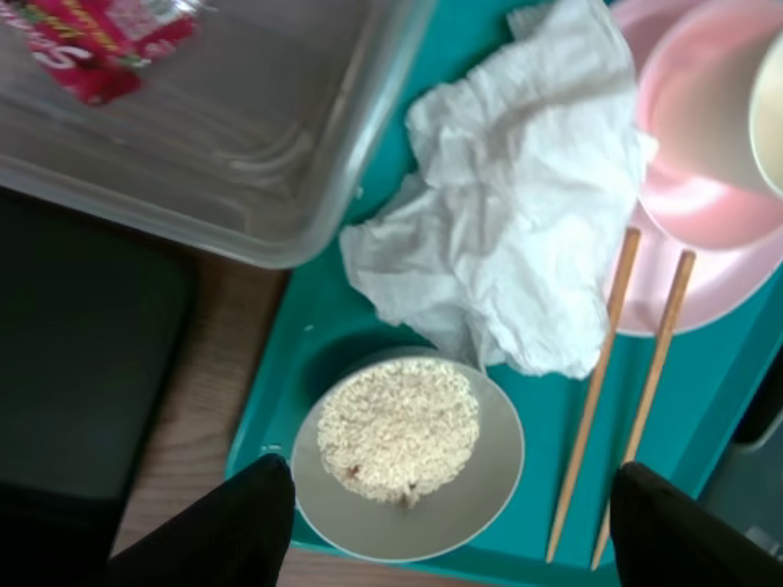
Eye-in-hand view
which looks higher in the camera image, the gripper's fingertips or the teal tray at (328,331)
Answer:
the teal tray at (328,331)
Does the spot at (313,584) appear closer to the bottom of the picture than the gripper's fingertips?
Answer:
yes
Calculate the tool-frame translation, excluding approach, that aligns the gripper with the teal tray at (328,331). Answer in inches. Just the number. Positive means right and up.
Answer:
-2.7, -2.9
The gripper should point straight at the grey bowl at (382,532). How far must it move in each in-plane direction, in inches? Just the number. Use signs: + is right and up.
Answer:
-1.6, -6.9
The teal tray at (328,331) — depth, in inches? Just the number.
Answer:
11.4
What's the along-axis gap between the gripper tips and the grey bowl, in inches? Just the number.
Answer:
5.3
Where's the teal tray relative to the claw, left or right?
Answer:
left
